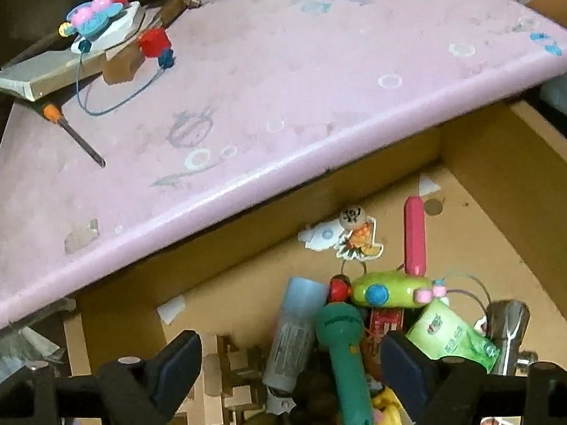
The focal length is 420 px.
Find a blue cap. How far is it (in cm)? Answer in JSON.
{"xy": [304, 298], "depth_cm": 32.7}
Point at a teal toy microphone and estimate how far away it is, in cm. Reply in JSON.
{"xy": [342, 357], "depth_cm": 27.9}
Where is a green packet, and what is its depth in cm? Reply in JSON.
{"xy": [450, 336], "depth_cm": 28.9}
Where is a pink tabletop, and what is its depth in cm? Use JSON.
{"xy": [273, 88], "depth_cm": 25.8}
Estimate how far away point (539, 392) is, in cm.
7.5
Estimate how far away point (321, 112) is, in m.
0.233
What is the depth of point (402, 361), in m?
0.115
